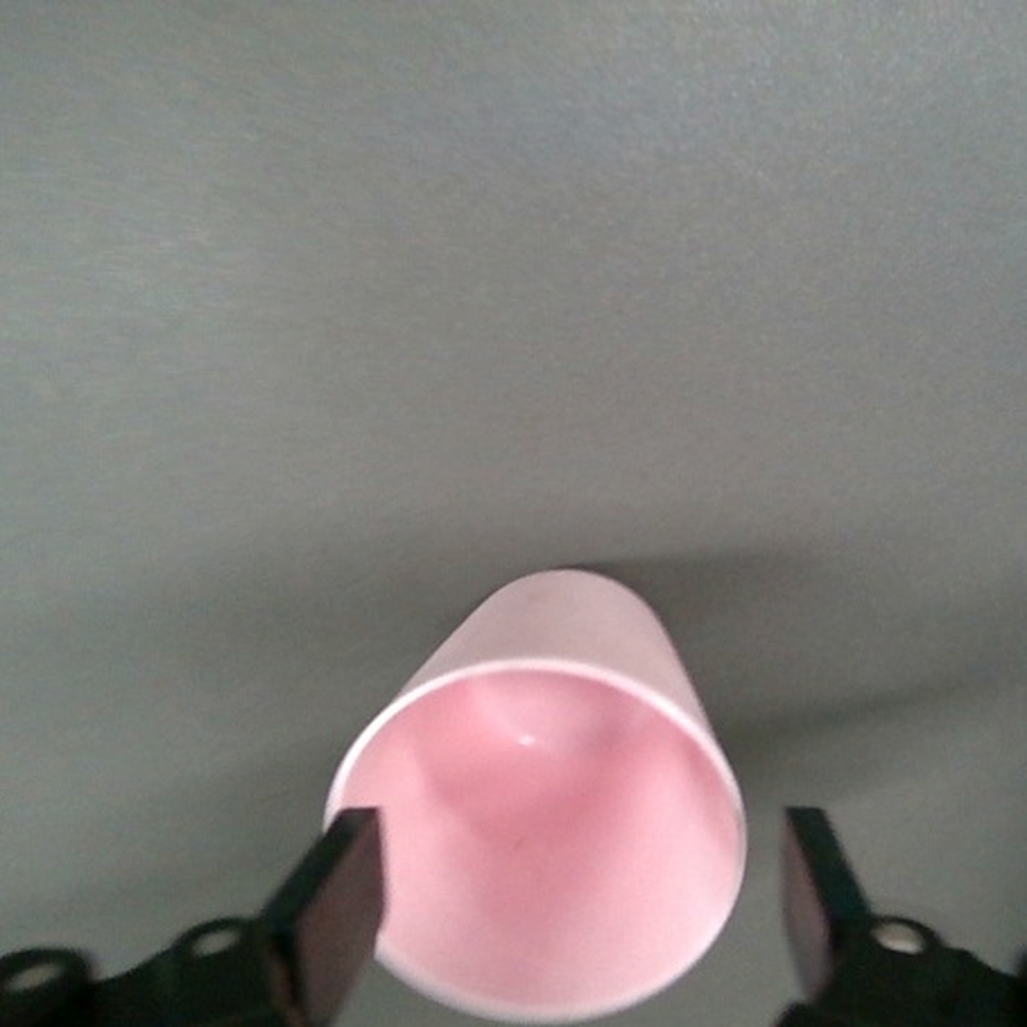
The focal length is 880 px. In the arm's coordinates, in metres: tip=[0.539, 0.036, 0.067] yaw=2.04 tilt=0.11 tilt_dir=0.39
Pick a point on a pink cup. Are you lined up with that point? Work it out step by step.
Pink cup: at (548, 774)
Going straight down, the gripper lands at: (581, 700)
Offset right in the image: about -0.008 m
Offset up in the image: about -0.018 m
Image right, in the arm's axes = (cos(yaw), sin(yaw)) = (cos(2.04), sin(2.04)) = (-0.452, 0.892)
Image up, in the arm's axes = (-sin(yaw), cos(yaw)) = (-0.892, -0.452)
Move = offset right * image right + offset up * image up = -0.008 * (-0.452, 0.892) + (-0.018) * (-0.892, -0.452) = (0.020, 0.001) m
New position = tip + move = (0.539, 0.036) + (0.020, 0.001) = (0.559, 0.037) m
Length of the move = sqrt(0.020^2 + 0.001^2) = 0.02002 m
Lined up (within 0.02 m)? 0.02002 >= 0.02, so no
